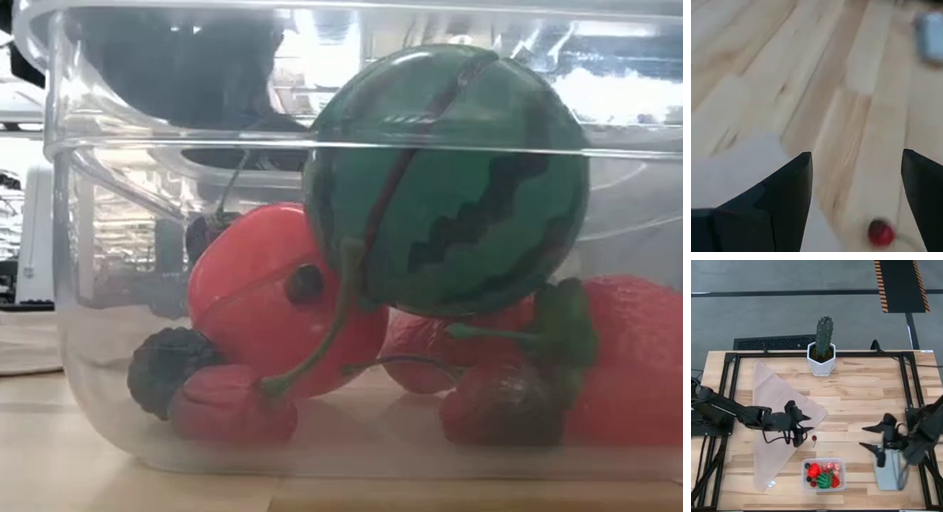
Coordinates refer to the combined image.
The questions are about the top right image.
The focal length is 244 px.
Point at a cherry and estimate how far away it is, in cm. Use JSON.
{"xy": [880, 232], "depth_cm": 18.4}
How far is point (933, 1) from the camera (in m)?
0.474
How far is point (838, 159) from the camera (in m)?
0.236
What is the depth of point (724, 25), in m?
0.354
